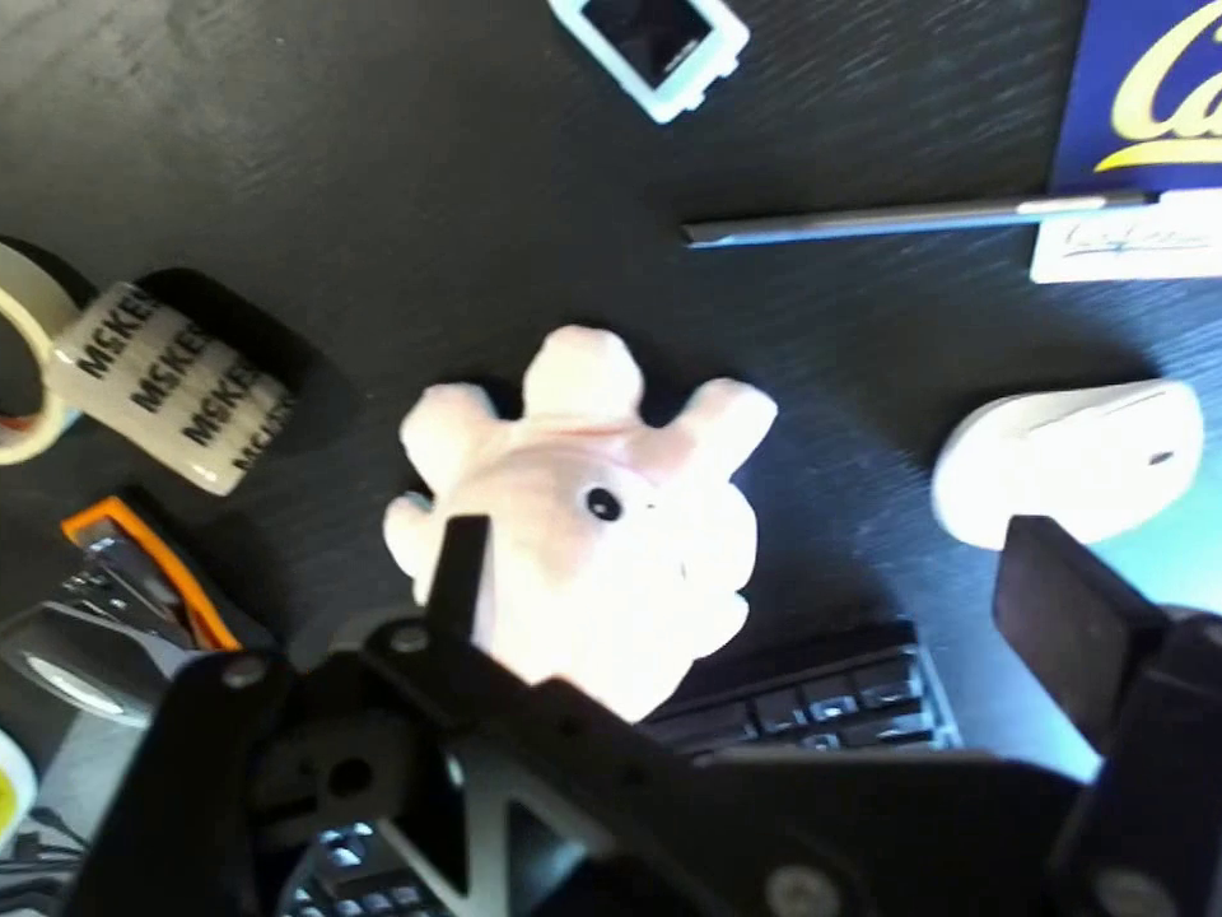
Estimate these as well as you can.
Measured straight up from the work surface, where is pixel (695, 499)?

4.6 cm

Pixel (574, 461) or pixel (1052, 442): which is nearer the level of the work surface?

pixel (1052, 442)

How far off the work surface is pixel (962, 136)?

0.0 cm

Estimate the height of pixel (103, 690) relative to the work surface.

7.6 cm

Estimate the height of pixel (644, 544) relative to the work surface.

7.9 cm

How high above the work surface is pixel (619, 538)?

8.3 cm

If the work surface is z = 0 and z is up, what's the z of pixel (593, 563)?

9.4 cm

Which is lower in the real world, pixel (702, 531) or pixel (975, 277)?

pixel (975, 277)

